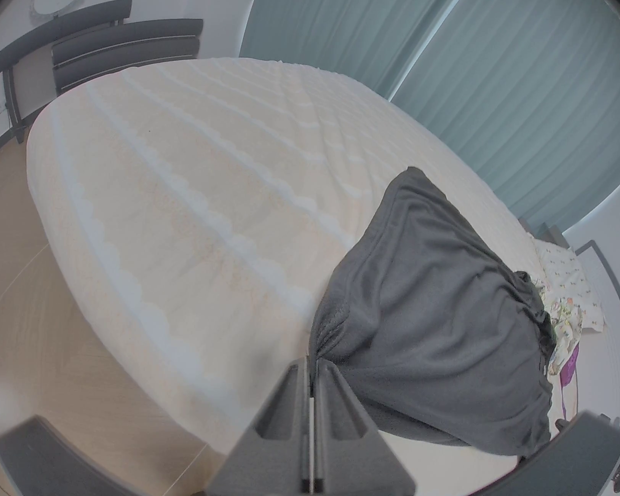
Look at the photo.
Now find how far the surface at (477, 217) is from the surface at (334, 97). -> ~52.2 cm
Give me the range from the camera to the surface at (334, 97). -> ~49.8 cm
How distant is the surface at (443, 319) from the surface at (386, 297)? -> ~7.3 cm
